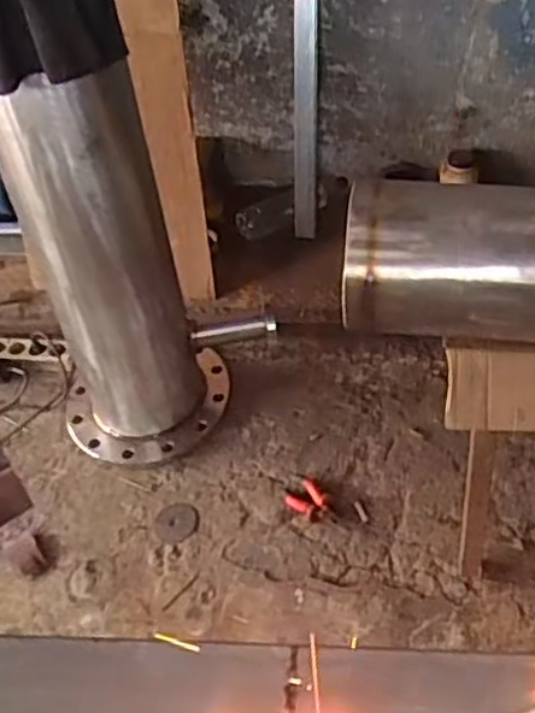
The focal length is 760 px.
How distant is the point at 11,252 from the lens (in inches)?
80.82

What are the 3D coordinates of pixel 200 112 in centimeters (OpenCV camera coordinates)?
(-17.8, -65.9, 202.2)

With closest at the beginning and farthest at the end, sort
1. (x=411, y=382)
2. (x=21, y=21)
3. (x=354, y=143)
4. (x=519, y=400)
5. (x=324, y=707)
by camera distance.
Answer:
1. (x=324, y=707)
2. (x=21, y=21)
3. (x=519, y=400)
4. (x=411, y=382)
5. (x=354, y=143)

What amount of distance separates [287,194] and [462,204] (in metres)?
1.221

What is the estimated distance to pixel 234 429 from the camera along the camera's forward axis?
1.641m

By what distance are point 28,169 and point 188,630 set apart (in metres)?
0.793

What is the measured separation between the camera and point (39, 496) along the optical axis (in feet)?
5.109

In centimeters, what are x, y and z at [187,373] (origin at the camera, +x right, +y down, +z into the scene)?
(-15.7, 3.0, 159.5)

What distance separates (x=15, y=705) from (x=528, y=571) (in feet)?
3.968

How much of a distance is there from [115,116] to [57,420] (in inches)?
30.12

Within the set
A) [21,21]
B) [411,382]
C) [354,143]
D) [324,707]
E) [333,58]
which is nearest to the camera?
[324,707]

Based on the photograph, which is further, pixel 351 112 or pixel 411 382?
pixel 351 112

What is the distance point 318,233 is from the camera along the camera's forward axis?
6.659ft

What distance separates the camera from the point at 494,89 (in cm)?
184.2

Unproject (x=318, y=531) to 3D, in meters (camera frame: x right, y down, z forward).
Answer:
(0.100, 0.318, 1.452)

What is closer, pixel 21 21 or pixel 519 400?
pixel 21 21

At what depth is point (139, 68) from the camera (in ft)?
5.168

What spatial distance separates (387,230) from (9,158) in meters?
0.554

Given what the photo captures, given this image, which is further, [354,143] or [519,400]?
[354,143]

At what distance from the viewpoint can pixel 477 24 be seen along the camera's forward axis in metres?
1.707

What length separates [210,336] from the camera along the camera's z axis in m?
1.542

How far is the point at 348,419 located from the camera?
162.1cm

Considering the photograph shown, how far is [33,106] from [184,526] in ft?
2.661
